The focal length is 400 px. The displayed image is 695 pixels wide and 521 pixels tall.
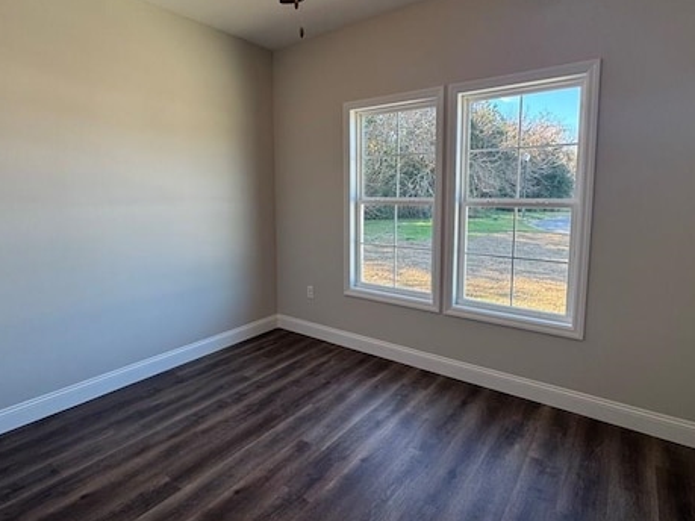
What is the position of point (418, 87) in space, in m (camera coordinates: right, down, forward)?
(0.51, -1.26, 2.82)

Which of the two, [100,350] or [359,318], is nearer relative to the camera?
[100,350]

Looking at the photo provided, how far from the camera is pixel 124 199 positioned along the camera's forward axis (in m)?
2.74

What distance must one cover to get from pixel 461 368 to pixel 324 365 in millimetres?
1021

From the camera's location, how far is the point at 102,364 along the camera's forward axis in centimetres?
275

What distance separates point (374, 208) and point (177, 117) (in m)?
1.69

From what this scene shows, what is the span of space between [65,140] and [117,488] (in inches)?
77.6

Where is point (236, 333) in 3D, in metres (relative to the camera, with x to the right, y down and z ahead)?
(-0.99, 0.64, 3.63)

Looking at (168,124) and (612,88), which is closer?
(612,88)

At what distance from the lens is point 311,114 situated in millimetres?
3457

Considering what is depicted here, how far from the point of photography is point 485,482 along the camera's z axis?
6.44ft

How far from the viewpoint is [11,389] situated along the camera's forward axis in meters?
2.35

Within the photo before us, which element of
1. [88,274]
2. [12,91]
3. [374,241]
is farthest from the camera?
[374,241]

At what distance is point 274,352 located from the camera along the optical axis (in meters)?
3.44

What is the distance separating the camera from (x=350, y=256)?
3.45 m

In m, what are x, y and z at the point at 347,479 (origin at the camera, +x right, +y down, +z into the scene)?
(0.00, 1.03, 1.98)

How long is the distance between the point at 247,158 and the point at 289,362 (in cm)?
180

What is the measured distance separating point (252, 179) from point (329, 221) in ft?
2.68

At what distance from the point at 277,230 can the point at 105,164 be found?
5.35 feet

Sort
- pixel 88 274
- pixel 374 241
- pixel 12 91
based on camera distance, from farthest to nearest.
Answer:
pixel 374 241 > pixel 88 274 > pixel 12 91

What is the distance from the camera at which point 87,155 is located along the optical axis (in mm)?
2516

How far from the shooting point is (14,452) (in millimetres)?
2182
